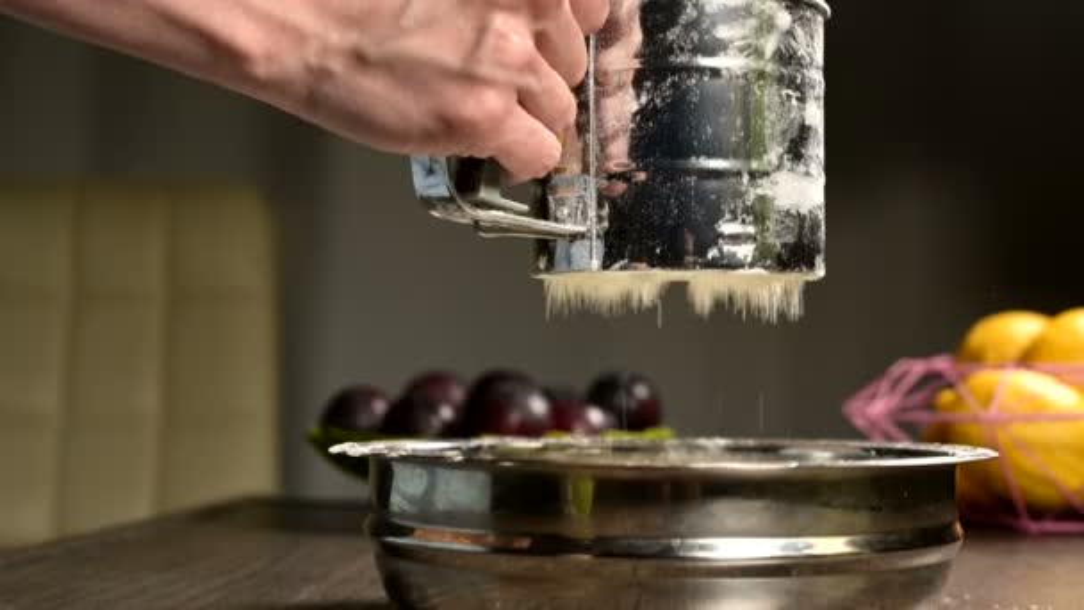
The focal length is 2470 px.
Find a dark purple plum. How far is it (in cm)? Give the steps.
Pixel: (507, 407)
Endpoints: (466, 405), (550, 409)
Span in pixels = sqrt((550 - 466)**2 + (409 - 405)**2) = 84 px
Physical span ~ 4.4 cm
Depth = focal length * physical span / span in pixels = 2470 * 4.4 / 84 = 129.4 cm
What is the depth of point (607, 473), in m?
0.82
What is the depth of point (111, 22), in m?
0.88
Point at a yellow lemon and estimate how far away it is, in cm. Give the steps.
Pixel: (1001, 337)
Endpoints: (956, 355), (1049, 318)
Span in pixels = sqrt((1049 - 956)**2 + (355 - 318)**2) = 100 px
Physical span ~ 5.3 cm
Depth = focal length * physical span / span in pixels = 2470 * 5.3 / 100 = 130.9 cm
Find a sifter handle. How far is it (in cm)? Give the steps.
Pixel: (480, 198)
Endpoints: (410, 166), (580, 236)
Span in pixels = sqrt((580 - 410)**2 + (236 - 166)**2) = 184 px
Physical span ~ 6.8 cm
Depth = focal length * physical span / span in pixels = 2470 * 6.8 / 184 = 91.3 cm
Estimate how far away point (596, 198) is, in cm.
93.0
